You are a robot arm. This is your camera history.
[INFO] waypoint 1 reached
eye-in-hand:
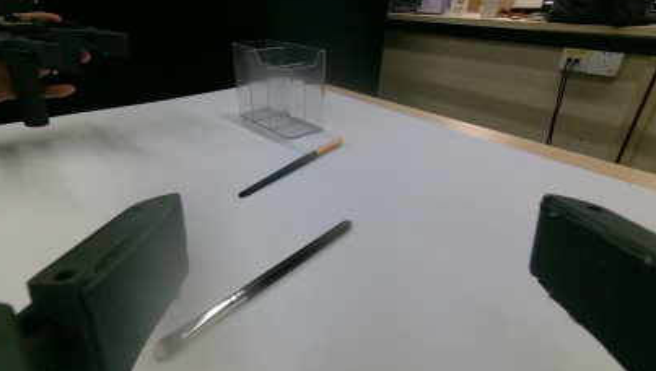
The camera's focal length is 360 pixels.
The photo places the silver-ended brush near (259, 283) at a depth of twenty-two centimetres.
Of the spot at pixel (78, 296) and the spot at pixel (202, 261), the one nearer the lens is the spot at pixel (78, 296).
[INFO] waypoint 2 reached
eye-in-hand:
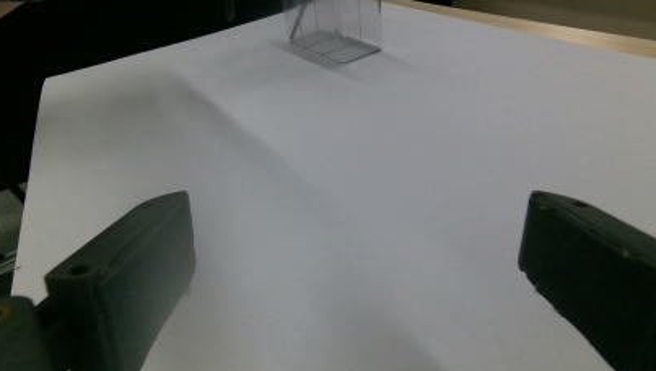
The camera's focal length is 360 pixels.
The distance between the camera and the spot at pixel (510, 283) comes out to sixteen centimetres.
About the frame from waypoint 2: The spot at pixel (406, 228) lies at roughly twenty centimetres from the camera.
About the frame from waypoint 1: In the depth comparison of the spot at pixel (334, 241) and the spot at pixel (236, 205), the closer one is the spot at pixel (334, 241).
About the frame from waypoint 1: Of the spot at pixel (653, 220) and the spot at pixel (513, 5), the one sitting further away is the spot at pixel (513, 5).
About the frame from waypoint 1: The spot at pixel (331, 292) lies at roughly twenty-two centimetres from the camera.
